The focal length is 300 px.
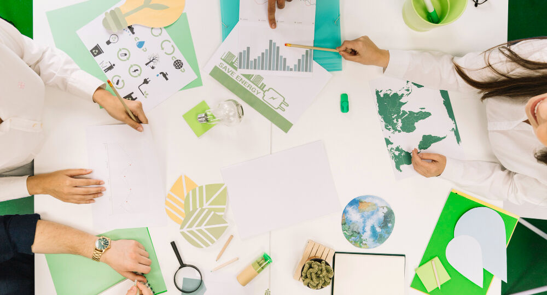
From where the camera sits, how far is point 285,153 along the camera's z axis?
1.10 meters

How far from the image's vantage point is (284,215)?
1.10 metres

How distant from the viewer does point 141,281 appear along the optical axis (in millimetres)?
1073

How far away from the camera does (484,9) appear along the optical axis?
1099 millimetres

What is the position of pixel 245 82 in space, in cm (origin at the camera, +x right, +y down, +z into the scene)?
(-11, -24, 111)

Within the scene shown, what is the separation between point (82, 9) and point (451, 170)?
1.46 m

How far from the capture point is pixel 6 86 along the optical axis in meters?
0.91

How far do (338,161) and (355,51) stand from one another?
1.33ft

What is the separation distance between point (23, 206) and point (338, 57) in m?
1.68

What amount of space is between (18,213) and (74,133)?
82 centimetres

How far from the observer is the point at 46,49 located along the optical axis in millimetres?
1025

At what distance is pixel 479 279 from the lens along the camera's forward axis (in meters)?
1.11

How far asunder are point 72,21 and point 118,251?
85cm

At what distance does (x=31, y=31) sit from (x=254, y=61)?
1.36m

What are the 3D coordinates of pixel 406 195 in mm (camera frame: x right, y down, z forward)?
(498, 182, 1116)

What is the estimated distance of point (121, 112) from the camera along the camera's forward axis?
1036 millimetres

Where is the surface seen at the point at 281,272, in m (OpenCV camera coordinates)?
(0.03, 0.47, 1.11)

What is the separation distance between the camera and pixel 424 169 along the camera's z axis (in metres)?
1.06
